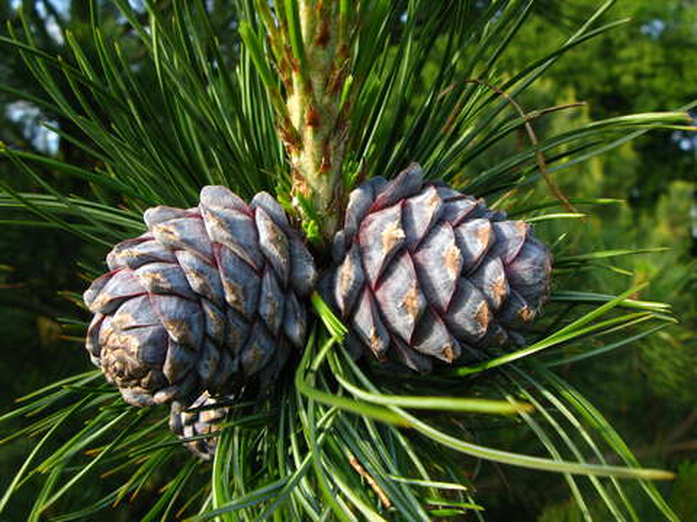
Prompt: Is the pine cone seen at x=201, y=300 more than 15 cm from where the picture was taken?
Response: yes

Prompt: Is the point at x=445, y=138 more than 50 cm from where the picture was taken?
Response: no

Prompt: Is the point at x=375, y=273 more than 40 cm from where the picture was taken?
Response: no

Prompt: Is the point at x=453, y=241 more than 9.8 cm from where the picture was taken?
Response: yes

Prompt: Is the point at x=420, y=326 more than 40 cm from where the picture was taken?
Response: no

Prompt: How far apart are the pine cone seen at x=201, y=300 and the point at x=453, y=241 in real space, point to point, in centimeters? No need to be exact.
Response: 7 cm

